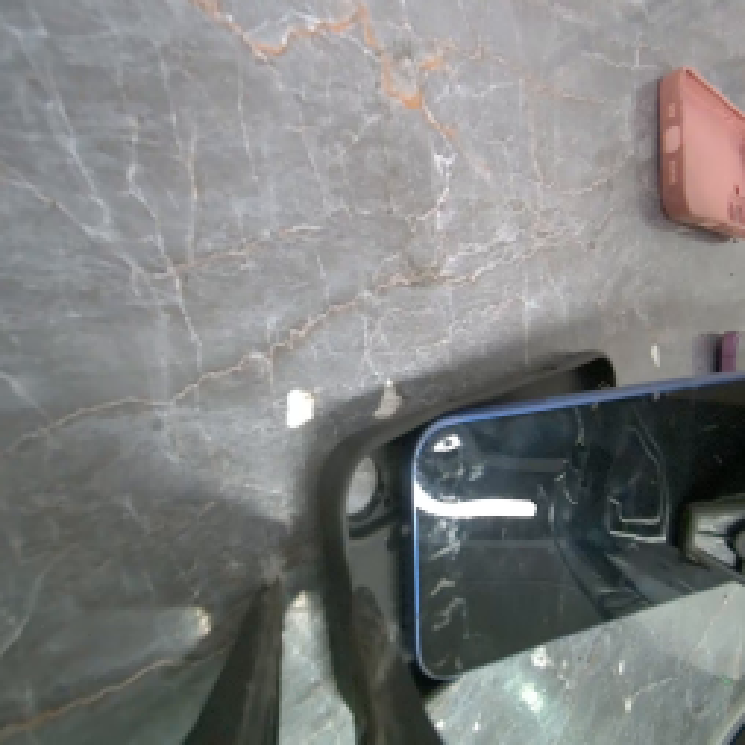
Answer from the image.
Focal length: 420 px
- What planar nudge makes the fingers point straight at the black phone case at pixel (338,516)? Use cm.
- 0.7 centimeters right; 1.4 centimeters up
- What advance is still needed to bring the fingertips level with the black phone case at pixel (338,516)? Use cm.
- 1.3 centimeters
